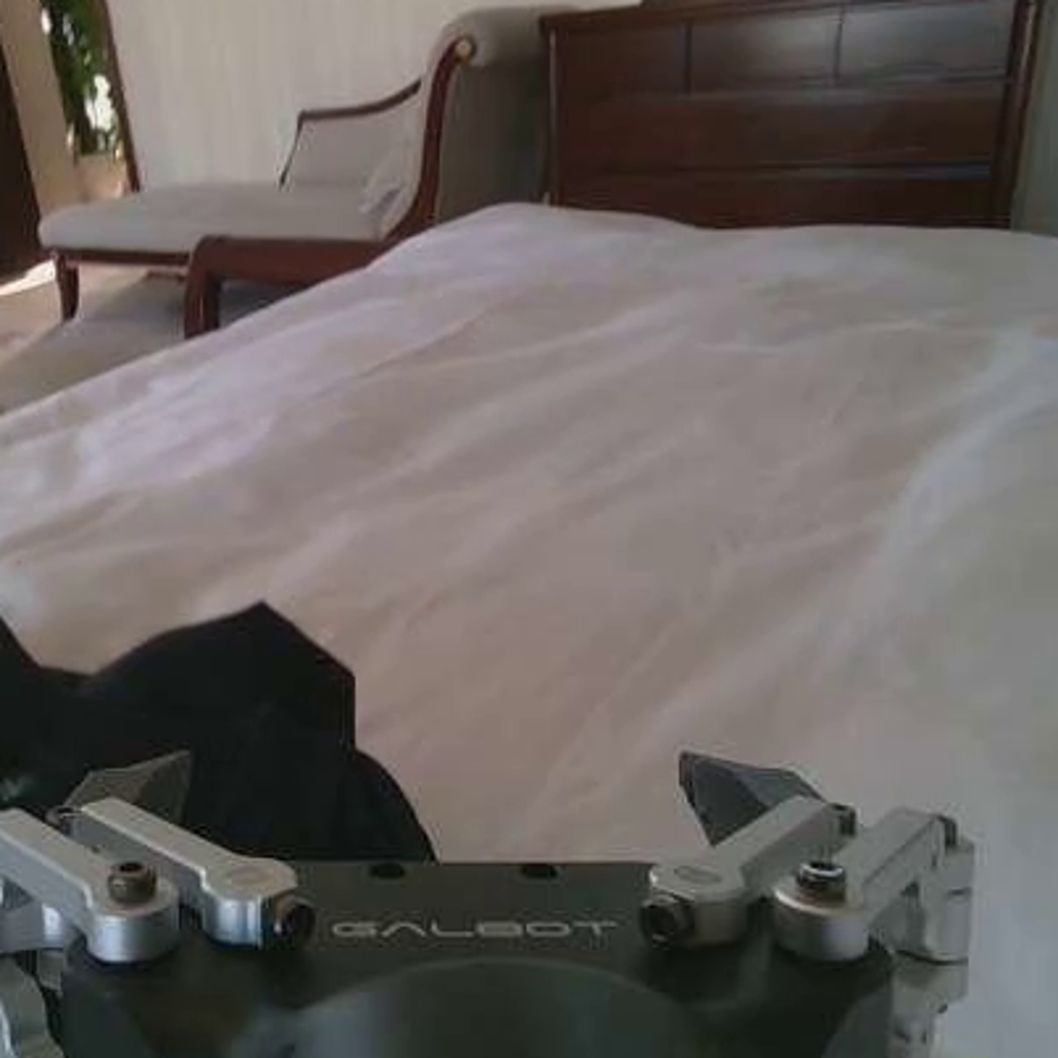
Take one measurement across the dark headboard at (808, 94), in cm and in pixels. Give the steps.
Real span ≈ 108.8 cm
Edges: (551, 94), (1027, 94)
Span in the image = 1027 - 551 = 476 px
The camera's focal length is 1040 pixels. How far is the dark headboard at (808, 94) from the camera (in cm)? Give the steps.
Distance = focal length * real span / span in the image = 1040 * 108.8 / 476 = 237.7 cm
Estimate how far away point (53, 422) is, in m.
0.799
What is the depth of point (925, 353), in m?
0.719
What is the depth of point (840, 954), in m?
0.123
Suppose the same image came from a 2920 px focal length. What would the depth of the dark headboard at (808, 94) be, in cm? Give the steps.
Distance = focal length * real span / span in the image = 2920 * 108.8 / 476 = 667.4 cm
